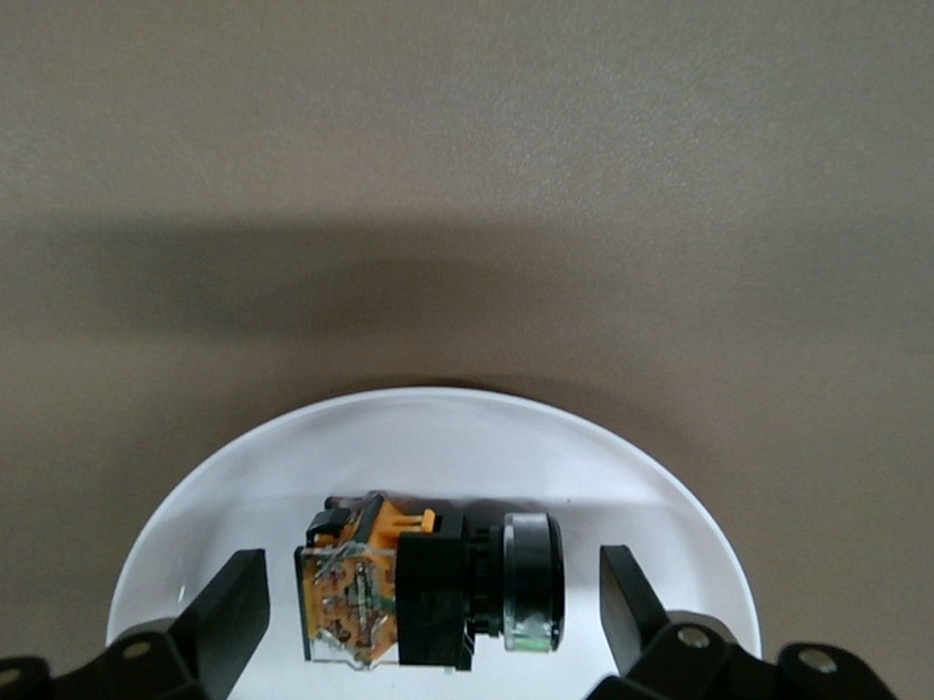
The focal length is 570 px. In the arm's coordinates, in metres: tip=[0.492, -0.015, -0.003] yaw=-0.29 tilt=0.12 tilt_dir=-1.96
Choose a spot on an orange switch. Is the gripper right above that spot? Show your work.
Orange switch: at (423, 582)
Going straight down, the gripper lands at: (433, 557)
Offset right in the image ≈ -0.001 m
Offset up in the image ≈ 0.009 m (measured parallel to the ground, though from here the point appears below the landing spot)
Image right, in the arm's axes = (cos(yaw), sin(yaw)) = (cos(-0.29), sin(-0.29)) = (0.958, -0.286)
Image up, in the arm's axes = (-sin(yaw), cos(yaw)) = (0.286, 0.958)
Move = offset right × image right + offset up × image up = -0.001 × (0.958, -0.286) + 0.009 × (0.286, 0.958) = (0.002, 0.009) m
New position = tip + move = (0.492, -0.015) + (0.002, 0.009) = (0.494, -0.006) m
Length of the move = √(0.002² + 0.009²) = 0.009 m
Lined up (within 0.02 m)? 0.009 < 0.02, so yes
